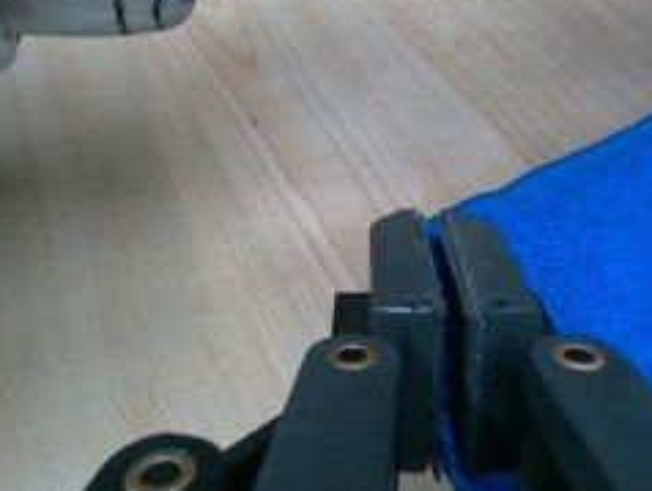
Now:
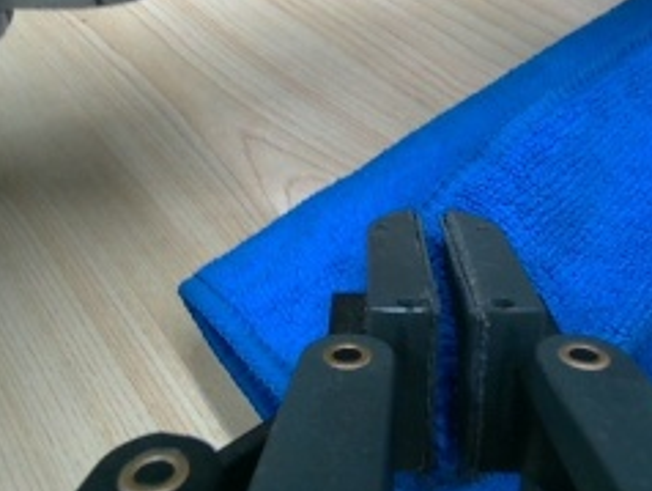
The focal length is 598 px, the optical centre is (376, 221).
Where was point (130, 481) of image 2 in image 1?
on the gripper
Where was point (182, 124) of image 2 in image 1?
hidden
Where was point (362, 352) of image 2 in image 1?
on the gripper
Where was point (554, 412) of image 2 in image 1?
on the gripper
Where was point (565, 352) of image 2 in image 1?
on the gripper
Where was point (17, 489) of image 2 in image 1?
out of view
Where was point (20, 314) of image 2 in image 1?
out of view
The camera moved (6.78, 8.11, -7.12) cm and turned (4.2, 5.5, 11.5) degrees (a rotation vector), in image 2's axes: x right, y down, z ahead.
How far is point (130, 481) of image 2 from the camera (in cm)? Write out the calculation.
In image 1: it moves with the camera, so can't triangulate
Depth ≈ 5.4 cm
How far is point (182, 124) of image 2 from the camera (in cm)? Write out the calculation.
In image 1: hidden, so can't triangulate
Depth ≈ 22.2 cm
